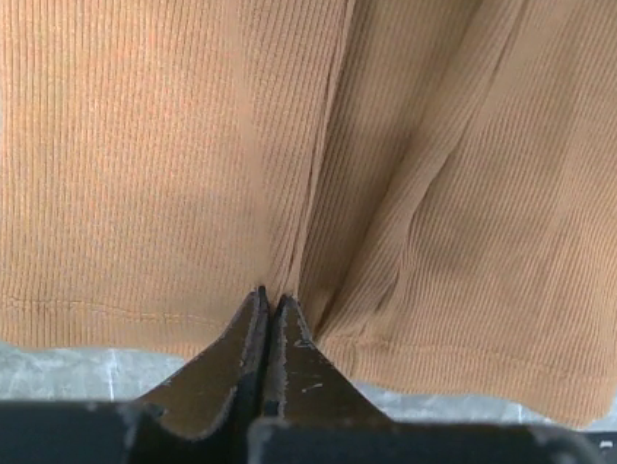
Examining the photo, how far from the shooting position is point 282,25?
137mm

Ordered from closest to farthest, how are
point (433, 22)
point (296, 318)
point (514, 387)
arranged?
point (296, 318) < point (433, 22) < point (514, 387)

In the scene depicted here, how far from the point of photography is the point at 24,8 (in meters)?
0.130

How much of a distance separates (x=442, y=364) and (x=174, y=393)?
0.423 feet

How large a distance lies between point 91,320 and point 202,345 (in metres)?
0.035

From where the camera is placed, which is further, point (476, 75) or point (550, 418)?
point (550, 418)

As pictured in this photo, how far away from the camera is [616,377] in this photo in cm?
20.1

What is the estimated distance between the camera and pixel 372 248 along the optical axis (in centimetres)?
16.7

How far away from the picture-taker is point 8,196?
0.501 ft

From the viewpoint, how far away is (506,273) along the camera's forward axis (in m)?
0.177

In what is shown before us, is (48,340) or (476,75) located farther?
(48,340)

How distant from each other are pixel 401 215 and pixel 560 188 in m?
0.047

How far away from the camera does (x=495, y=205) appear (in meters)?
0.167

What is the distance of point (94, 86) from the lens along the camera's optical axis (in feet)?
0.465

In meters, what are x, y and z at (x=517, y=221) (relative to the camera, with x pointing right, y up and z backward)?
(0.062, 0.003, -0.170)

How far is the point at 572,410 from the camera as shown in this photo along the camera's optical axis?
204 mm

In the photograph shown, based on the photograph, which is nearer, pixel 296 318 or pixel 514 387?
pixel 296 318

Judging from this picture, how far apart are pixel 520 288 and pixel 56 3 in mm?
151

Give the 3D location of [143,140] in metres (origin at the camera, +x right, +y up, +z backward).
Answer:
(-0.043, 0.024, -0.149)

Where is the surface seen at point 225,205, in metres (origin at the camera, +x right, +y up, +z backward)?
(-0.023, 0.008, -0.161)

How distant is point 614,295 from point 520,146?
0.065 meters

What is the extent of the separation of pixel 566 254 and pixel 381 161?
6.6 cm

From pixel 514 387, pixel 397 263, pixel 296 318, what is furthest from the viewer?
pixel 514 387
